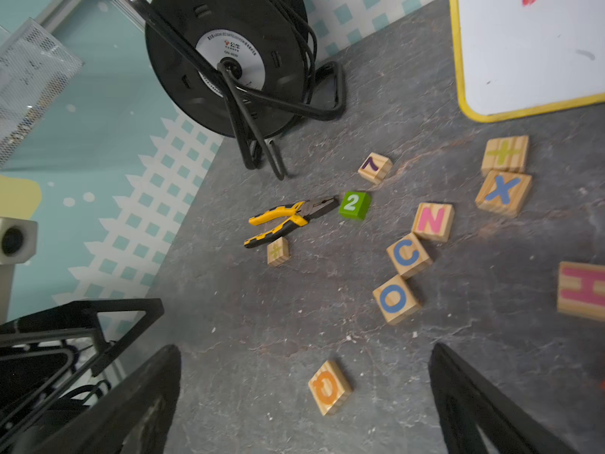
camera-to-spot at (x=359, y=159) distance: 35.6 cm
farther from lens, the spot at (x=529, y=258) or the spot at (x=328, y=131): the spot at (x=328, y=131)
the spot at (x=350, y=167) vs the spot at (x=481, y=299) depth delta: 16.1 cm
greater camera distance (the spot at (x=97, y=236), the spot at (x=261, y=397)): the spot at (x=97, y=236)
